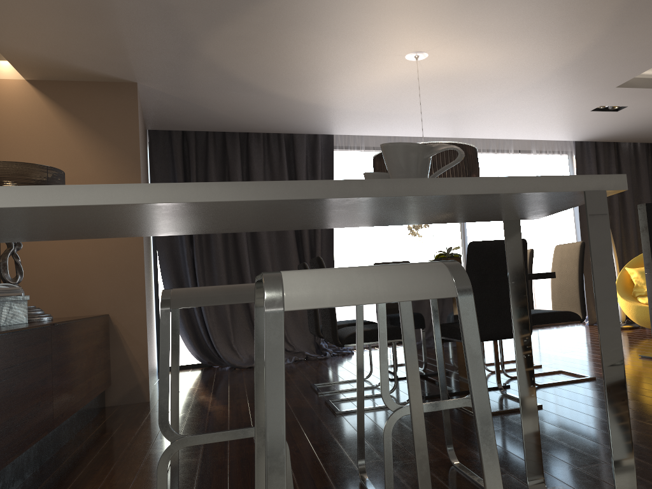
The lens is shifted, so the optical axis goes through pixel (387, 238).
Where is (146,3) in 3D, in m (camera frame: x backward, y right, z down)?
(-3.29, -1.41, -1.38)

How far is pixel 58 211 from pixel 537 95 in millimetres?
5092

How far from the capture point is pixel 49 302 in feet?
13.6

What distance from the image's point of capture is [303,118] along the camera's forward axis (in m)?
5.71

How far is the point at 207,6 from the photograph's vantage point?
337 cm

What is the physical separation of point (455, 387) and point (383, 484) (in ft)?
5.65

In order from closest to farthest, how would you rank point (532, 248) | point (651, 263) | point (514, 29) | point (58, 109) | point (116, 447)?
point (116, 447) → point (514, 29) → point (58, 109) → point (651, 263) → point (532, 248)

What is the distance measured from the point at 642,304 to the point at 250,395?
4139mm

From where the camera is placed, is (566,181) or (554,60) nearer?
(566,181)

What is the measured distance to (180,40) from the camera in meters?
3.79

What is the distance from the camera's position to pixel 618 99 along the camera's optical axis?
5.84 metres

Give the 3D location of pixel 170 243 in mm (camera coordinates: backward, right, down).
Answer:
(-6007, -2324, 49)

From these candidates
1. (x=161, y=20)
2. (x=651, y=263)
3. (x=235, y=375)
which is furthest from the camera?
(x=235, y=375)

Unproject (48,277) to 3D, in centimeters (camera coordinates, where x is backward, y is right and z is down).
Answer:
(-416, -252, 29)

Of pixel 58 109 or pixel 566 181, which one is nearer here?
pixel 566 181

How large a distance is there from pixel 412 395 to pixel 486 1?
119 inches

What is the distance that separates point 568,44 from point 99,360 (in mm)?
4156

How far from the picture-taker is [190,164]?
604 cm

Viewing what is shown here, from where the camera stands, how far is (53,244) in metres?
4.19

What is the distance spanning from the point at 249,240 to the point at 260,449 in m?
5.28

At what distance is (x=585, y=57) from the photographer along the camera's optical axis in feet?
15.2

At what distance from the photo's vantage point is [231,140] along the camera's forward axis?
621 centimetres

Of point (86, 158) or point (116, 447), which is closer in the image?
point (116, 447)
